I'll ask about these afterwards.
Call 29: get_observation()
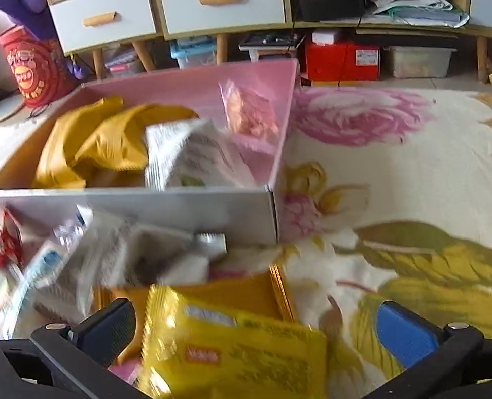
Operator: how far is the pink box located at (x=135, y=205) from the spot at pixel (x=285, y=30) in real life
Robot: approx. 102.6 cm
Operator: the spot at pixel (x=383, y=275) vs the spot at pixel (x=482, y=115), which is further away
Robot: the spot at pixel (x=482, y=115)
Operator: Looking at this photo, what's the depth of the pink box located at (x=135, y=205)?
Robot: approx. 23.0 cm
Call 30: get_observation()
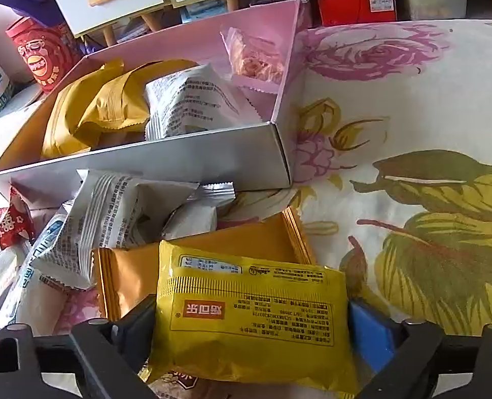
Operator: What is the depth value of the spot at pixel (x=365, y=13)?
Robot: approx. 98.5 cm
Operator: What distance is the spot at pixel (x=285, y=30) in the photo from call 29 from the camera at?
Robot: approx. 108.7 cm
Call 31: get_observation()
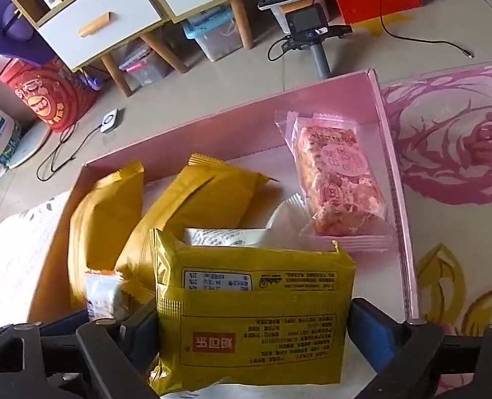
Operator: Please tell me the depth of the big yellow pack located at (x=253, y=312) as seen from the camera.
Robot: approx. 11.6 cm
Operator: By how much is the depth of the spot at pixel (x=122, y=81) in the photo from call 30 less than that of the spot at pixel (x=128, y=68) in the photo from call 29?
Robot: 96.0 cm
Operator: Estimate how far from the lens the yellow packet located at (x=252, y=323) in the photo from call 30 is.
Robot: approx. 11.5 cm
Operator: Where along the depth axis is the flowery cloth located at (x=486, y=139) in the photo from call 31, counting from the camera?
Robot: approx. 20.5 cm
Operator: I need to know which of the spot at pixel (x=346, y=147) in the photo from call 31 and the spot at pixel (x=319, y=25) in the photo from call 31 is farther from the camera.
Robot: the spot at pixel (x=319, y=25) in the photo from call 31
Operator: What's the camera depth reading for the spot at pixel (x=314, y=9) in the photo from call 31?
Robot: approx. 76.0 cm
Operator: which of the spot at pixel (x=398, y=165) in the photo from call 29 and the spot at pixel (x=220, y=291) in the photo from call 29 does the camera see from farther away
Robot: the spot at pixel (x=398, y=165) in the photo from call 29
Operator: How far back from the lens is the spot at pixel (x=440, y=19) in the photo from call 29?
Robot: approx. 89.7 cm
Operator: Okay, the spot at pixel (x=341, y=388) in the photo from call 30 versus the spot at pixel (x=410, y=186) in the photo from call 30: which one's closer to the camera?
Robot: the spot at pixel (x=341, y=388) in the photo from call 30
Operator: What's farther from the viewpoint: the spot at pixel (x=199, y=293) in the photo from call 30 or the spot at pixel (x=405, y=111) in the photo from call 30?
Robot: the spot at pixel (x=405, y=111) in the photo from call 30
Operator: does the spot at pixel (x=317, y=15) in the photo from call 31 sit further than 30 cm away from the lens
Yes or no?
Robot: yes
